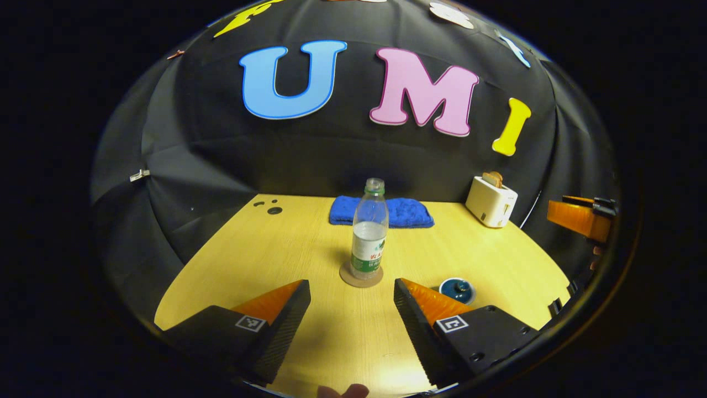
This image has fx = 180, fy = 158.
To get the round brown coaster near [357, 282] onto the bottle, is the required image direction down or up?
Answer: up
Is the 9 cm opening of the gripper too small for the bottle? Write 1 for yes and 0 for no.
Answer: 0
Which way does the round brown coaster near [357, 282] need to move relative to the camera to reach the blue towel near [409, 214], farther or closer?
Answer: farther
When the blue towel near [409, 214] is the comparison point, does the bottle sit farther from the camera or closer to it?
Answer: closer
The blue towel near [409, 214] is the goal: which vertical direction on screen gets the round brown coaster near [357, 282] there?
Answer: up
